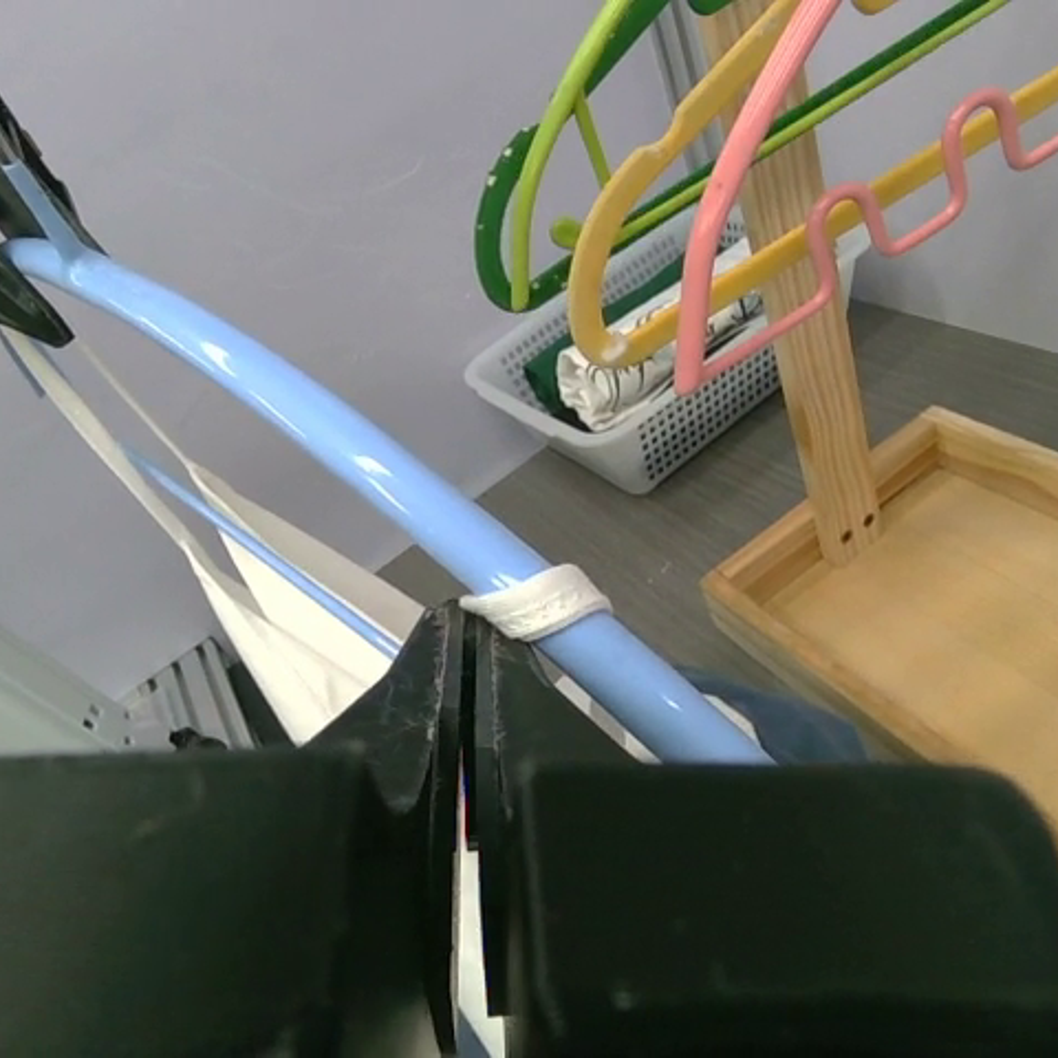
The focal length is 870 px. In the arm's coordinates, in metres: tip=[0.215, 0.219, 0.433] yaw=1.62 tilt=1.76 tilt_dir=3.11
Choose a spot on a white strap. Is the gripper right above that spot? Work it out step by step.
White strap: pixel (558, 596)
Spot straight below the gripper: (474, 632)
Offset right in the picture ≈ 0.019 m
Offset up in the picture ≈ -0.012 m (as if seen from straight overhead; perspective puts the point's pixel above the landing spot)
Picture right, in the arm's axes = (cos(yaw), sin(yaw)) = (cos(1.62), sin(1.62)) = (-0.049, 0.999)
Picture up, in the arm's axes = (-sin(yaw), cos(yaw)) = (-0.999, -0.049)
Move = offset right × picture right + offset up × picture up = 0.019 × (-0.049, 0.999) + (-0.012) × (-0.999, -0.049) = (0.011, 0.020) m
New position = tip + move = (0.215, 0.219) + (0.011, 0.020) = (0.226, 0.239) m
Distance to move = √(0.011² + 0.020²) = 0.023 m
Lined up (within 0.02 m)? 0.023 ≥ 0.02, so no
